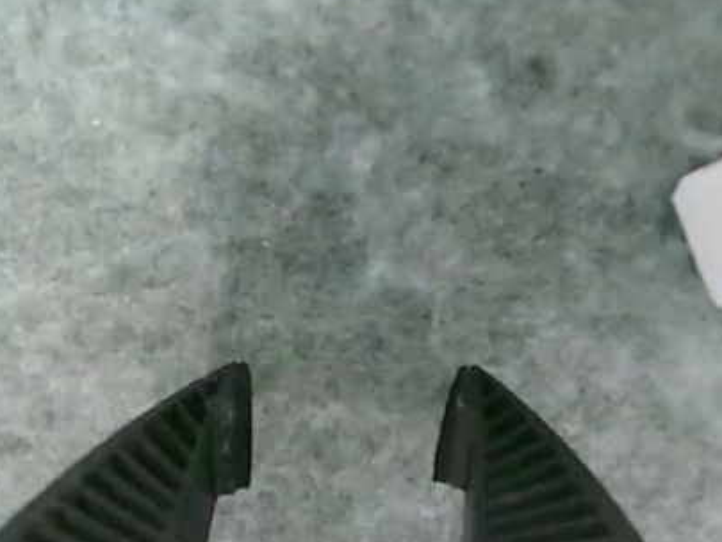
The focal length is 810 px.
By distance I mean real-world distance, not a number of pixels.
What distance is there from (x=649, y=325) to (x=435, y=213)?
0.039 m

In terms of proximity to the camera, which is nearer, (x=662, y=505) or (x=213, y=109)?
(x=213, y=109)

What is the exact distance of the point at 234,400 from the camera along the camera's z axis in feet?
0.372

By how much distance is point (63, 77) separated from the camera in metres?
0.113

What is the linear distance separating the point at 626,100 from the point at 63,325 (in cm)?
9.1

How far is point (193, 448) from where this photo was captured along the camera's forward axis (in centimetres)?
10.6

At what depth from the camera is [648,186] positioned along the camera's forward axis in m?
0.125

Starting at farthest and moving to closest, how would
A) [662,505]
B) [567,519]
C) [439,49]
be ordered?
[662,505] > [439,49] > [567,519]

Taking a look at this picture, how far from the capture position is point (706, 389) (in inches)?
5.32

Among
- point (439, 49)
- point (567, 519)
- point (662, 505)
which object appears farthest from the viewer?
point (662, 505)

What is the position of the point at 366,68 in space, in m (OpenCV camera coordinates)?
(0.001, -0.029, 0.116)

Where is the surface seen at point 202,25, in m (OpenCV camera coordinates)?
(-0.022, -0.035, 0.112)

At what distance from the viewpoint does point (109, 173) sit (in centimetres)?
11.8

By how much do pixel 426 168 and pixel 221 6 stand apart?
0.038 m

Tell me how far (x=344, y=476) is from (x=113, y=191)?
0.060 metres

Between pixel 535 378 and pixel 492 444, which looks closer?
pixel 492 444

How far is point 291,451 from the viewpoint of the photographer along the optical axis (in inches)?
5.23

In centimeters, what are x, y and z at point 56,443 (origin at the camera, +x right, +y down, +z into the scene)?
(-4.9, 2.8, 12.9)

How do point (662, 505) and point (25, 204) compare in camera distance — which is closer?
point (25, 204)

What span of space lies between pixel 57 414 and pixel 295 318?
42 mm

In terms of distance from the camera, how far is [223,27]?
4.44 inches

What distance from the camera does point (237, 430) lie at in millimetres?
111

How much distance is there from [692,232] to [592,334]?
0.84 inches
